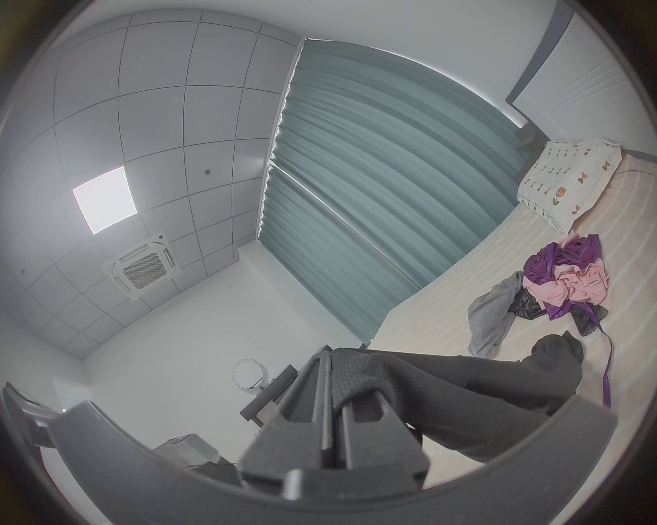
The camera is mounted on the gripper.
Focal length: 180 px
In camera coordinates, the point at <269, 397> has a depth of 1.99 m.
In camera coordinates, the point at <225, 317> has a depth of 2.68 m.
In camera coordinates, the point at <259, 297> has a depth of 3.07 m.
